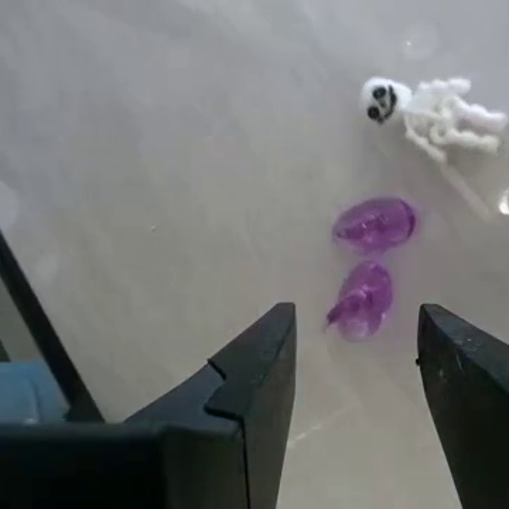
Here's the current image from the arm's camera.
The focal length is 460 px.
1. To move the white skeleton toward the middle of the image, do I slide it right or left?
Left.
2. If the white skeleton were pushed directly toward the centre of the photo, which way would it move in the image, right or left?
Left.
